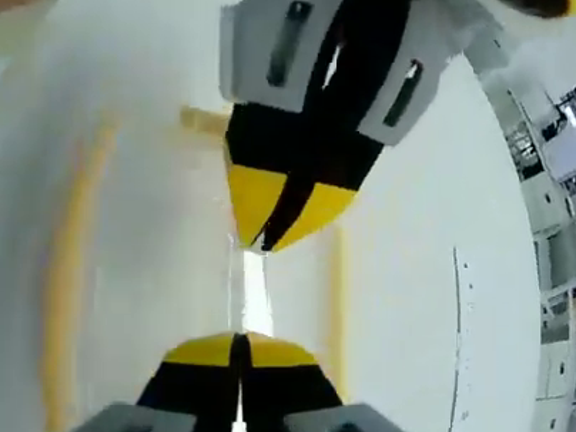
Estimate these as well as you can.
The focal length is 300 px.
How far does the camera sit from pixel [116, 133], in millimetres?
197mm
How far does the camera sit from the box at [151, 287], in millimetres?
181mm
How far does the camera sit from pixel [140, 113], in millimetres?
213mm
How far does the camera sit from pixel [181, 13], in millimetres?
271mm
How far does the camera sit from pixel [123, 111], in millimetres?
205mm
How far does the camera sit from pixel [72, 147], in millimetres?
175mm
